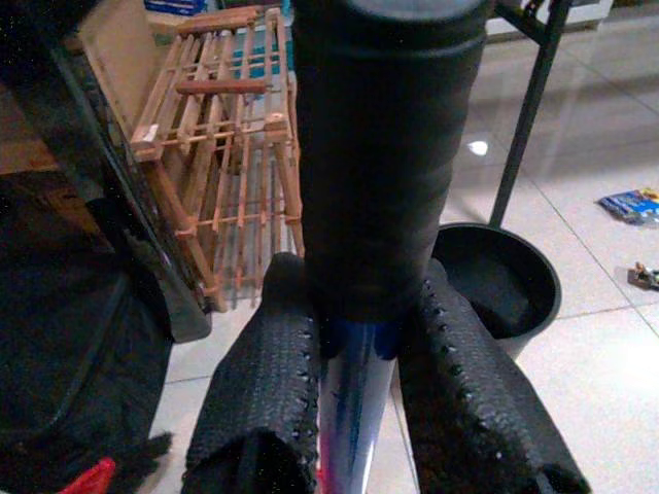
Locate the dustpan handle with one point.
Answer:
[386,155]

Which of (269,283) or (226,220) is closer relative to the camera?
(269,283)

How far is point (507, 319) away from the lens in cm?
75.1

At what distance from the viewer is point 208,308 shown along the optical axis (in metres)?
0.910

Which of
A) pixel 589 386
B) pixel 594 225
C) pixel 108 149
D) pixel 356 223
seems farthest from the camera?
pixel 594 225

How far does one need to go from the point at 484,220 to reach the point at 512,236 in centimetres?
36.9

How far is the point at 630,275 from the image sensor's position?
2.994ft

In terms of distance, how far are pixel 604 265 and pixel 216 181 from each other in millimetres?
937

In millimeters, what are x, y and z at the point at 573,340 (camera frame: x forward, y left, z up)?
(823, -488, -198)

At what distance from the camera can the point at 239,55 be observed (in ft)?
2.907

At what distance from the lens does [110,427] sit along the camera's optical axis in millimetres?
670

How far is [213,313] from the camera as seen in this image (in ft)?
3.077

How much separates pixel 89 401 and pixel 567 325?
88.4 centimetres

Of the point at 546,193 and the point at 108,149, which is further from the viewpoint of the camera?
the point at 546,193

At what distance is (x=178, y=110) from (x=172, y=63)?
0.172 metres

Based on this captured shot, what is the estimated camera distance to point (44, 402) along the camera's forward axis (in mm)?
584

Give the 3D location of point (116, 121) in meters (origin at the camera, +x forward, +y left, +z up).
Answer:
(0.623, 0.320, 0.180)

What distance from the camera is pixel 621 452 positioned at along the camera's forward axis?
2.232ft
